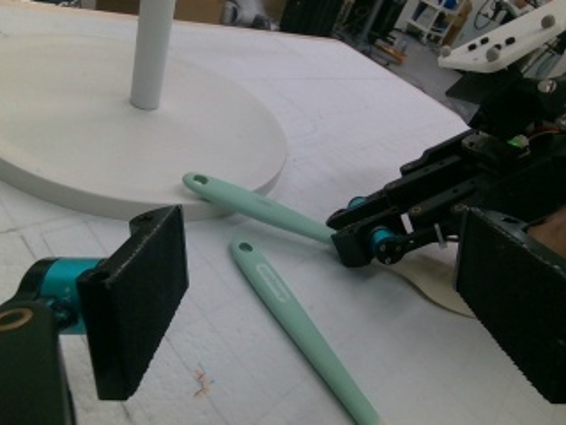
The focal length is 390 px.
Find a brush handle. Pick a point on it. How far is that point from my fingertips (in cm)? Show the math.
Where the fingertips would meet: at (317, 237), depth ≈ 11.4 cm
Brush handle: at (220, 192), depth ≈ 20.7 cm
Ahead = object depth - fingertip depth = 20.7 - 11.4 = 9.3 cm
Right of the fingertips ≈ -4.4 cm
Down from the fingertips ≈ -1.8 cm
Total distance = sqrt(ahead^2 + right^2 + down^2) = sqrt(9.3^2 + (-4.4)^2 + (-1.8)^2) = 10.4 cm
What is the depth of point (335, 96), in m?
0.451
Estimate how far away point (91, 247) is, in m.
0.174
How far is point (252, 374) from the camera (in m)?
0.156
